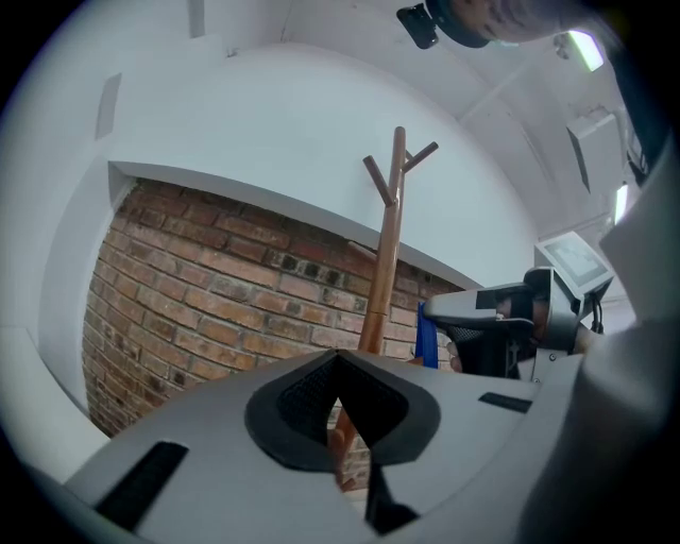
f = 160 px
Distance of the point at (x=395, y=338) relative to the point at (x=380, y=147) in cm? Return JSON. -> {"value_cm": 60.9}
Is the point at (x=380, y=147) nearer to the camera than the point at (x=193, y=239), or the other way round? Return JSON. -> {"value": "point at (x=193, y=239)"}
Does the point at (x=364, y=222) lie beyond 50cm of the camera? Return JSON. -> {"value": false}
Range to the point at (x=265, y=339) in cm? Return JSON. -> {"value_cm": 36.4}
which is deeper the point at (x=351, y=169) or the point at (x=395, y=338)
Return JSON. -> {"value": "point at (x=395, y=338)"}
